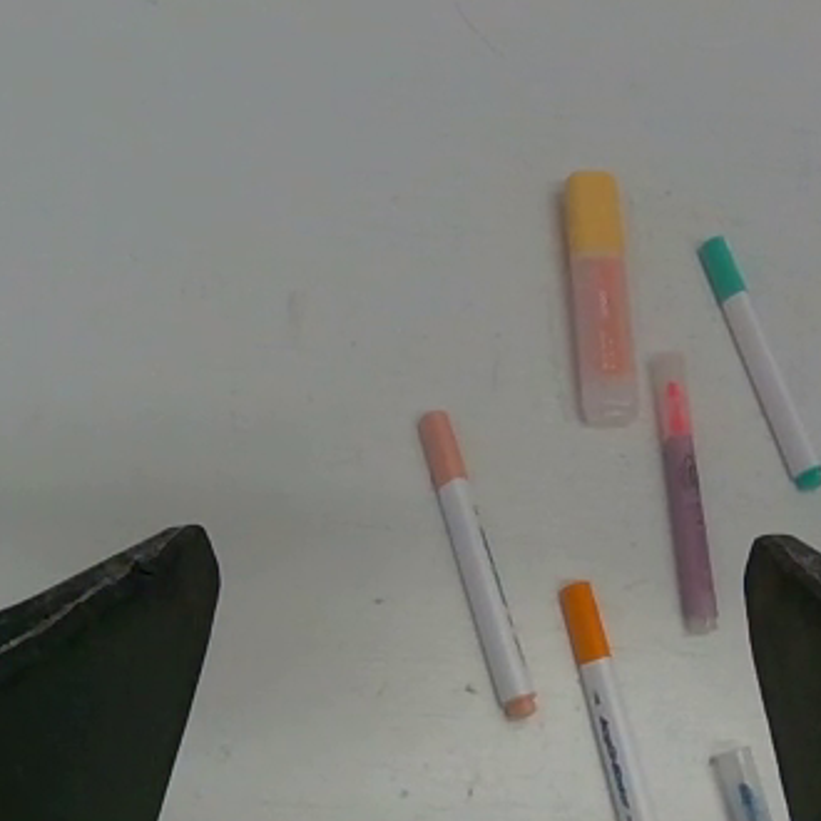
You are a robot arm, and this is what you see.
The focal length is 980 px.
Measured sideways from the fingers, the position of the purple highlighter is 8 cm to the right.
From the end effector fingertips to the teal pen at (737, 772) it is 25 cm.
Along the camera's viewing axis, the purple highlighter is 39 cm out.
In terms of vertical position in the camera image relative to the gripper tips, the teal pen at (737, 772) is further down.
